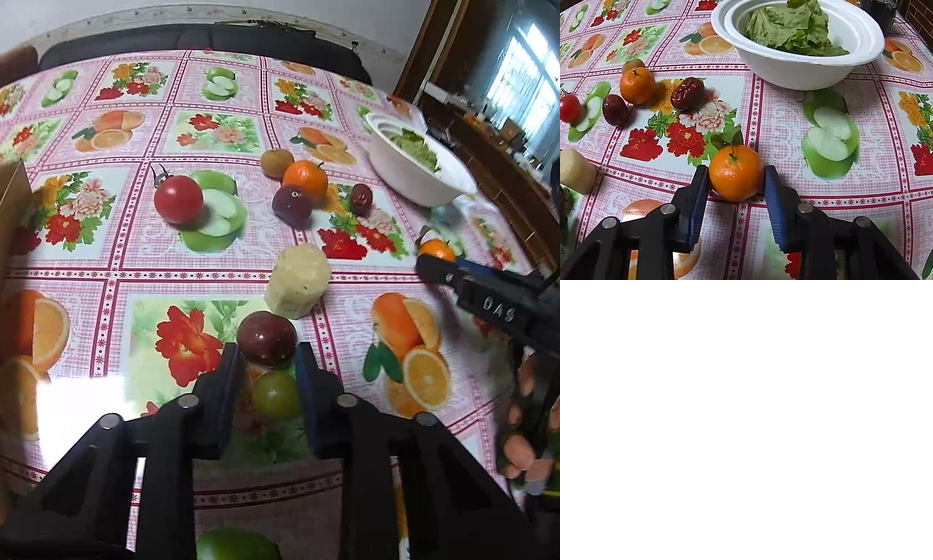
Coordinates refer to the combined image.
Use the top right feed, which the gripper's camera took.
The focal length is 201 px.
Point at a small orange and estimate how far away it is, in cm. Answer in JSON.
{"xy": [736, 172], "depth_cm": 10.6}
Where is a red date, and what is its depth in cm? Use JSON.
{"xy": [687, 93], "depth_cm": 16.0}
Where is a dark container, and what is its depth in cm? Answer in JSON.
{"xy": [877, 10], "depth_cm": 18.9}
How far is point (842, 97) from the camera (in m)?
0.16
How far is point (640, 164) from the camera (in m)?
0.14
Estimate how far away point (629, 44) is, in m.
0.25
